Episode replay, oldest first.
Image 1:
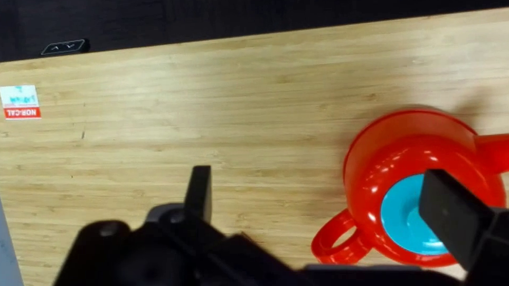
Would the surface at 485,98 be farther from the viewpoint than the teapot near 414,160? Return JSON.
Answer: {"answer": true}
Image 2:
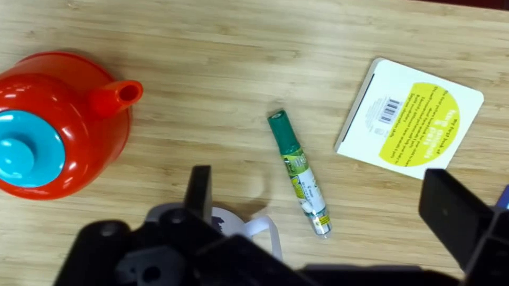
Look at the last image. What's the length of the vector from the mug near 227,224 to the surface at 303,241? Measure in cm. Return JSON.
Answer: {"answer_cm": 10.0}
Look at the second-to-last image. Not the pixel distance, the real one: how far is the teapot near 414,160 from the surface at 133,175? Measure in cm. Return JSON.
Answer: {"answer_cm": 29.2}
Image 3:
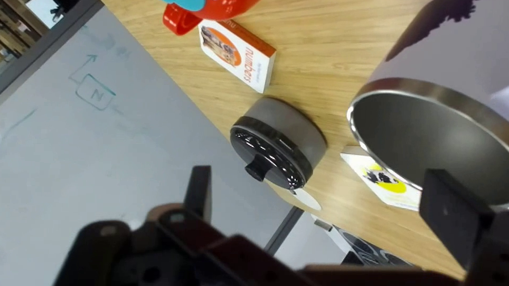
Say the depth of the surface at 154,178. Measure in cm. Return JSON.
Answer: {"answer_cm": 127.6}
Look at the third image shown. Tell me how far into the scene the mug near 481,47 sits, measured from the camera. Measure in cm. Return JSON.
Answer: {"answer_cm": 17.1}
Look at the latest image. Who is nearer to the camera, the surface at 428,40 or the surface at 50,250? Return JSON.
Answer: {"answer": "surface at 428,40"}
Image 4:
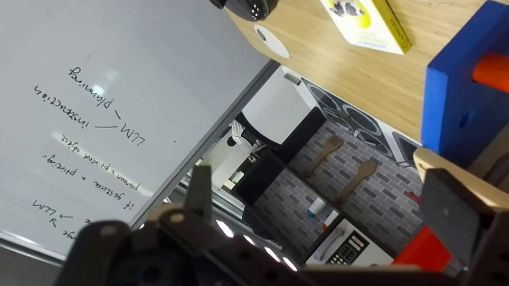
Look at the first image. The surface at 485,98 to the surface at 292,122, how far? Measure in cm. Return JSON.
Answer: {"answer_cm": 15.6}
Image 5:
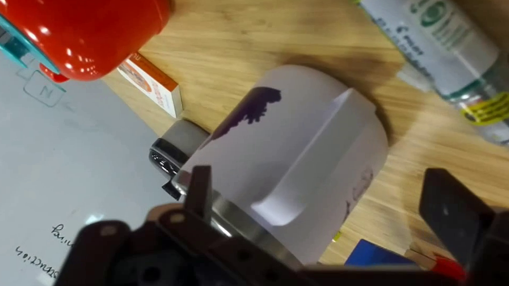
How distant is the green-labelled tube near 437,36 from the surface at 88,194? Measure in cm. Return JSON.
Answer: {"answer_cm": 129.4}
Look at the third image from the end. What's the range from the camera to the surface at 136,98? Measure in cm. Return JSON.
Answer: {"answer_cm": 123.0}
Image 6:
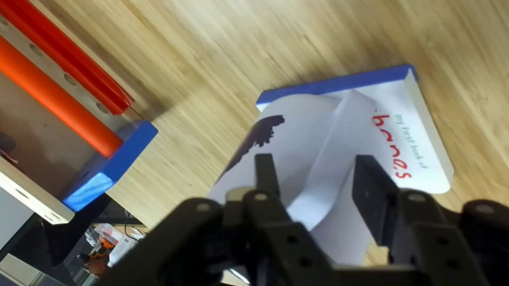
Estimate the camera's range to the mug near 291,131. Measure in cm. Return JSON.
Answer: {"answer_cm": 19.8}
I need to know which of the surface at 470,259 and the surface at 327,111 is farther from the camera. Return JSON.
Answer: {"answer": "surface at 327,111"}
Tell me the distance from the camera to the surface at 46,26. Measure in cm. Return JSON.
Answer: {"answer_cm": 35.8}
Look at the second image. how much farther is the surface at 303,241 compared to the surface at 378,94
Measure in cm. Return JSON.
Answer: {"answer_cm": 7.1}
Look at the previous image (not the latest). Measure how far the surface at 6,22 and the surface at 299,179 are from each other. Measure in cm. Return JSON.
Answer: {"answer_cm": 19.6}
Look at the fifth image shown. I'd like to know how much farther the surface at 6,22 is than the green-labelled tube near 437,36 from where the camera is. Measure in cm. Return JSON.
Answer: {"answer_cm": 10.0}
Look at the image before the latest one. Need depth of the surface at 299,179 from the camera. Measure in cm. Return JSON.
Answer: {"answer_cm": 15.9}
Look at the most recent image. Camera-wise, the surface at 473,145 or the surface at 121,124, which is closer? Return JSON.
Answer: {"answer": "surface at 473,145"}
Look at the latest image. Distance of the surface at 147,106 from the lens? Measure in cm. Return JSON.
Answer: {"answer_cm": 39.4}
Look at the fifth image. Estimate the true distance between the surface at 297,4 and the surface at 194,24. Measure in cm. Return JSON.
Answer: {"answer_cm": 11.2}
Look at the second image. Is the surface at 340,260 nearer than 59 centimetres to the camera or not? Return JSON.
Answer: {"answer": true}
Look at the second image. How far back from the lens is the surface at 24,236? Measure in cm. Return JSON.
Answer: {"answer_cm": 39.5}
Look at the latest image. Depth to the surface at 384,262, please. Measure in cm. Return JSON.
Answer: {"answer_cm": 39.9}
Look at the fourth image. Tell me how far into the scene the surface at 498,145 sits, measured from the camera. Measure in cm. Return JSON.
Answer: {"answer_cm": 32.6}
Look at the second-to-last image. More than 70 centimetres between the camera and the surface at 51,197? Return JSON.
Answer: {"answer": true}
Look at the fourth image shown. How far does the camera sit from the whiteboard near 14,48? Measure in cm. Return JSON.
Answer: {"answer_cm": 107.5}
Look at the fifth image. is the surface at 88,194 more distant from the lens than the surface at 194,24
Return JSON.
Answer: {"answer": true}
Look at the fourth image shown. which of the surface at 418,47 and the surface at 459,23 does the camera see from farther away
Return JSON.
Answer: {"answer": "surface at 418,47"}
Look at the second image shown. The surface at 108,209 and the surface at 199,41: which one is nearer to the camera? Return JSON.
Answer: {"answer": "surface at 199,41"}
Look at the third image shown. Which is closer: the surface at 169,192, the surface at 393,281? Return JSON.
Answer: {"answer": "surface at 393,281"}
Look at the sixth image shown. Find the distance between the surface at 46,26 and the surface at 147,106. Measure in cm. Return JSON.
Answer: {"answer_cm": 11.8}
